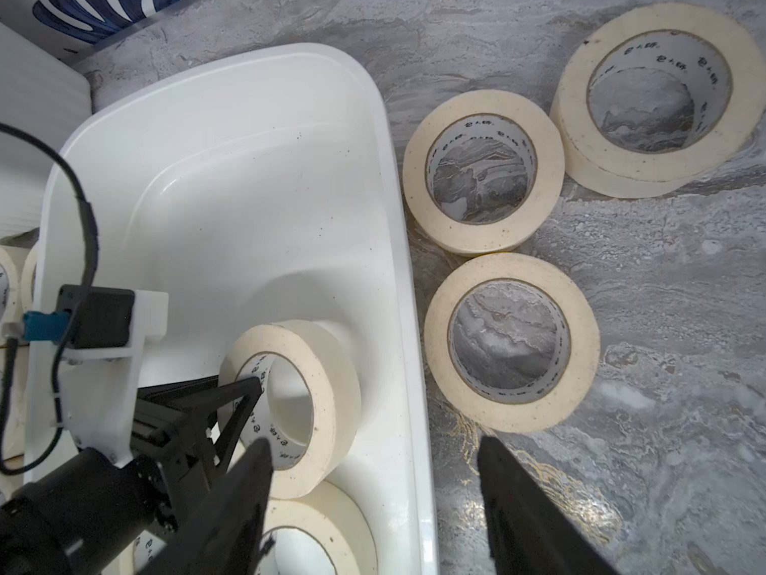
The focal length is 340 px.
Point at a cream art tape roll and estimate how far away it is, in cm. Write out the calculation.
Position in the image: (681, 39)
Endpoints: (612, 20), (699, 174)
Size in pixels = sqrt((699 - 612)^2 + (174 - 20)^2) = 177 px
Actual size ≈ 11.9 cm
Distance = focal length * actual size / size in pixels = 340 * 11.9 / 177 = 22.9 cm
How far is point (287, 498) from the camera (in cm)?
25.1
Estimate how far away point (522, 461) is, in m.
0.257
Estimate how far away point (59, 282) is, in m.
0.312
